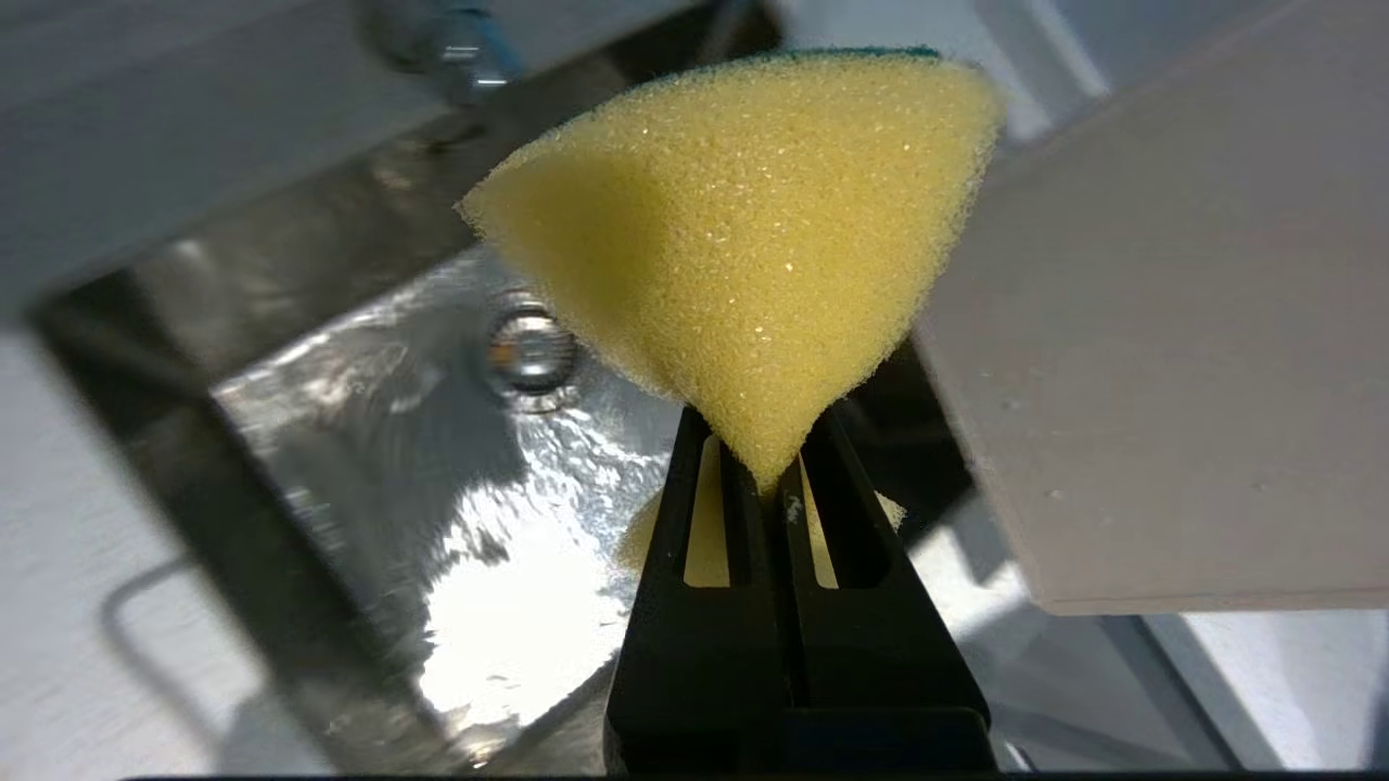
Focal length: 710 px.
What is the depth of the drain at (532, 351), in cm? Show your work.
True span ≈ 7.8 cm
Edge pixels: (487, 346), (577, 357)
Apparent span = √((577 − 487)² + (357 − 346)²) = 91 px
Distance = focal length × true span ÷ apparent span = 710 × 7.8 ÷ 91 = 60.9 cm
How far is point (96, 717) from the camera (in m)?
0.317
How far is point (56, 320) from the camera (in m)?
0.356
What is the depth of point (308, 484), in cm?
53.7
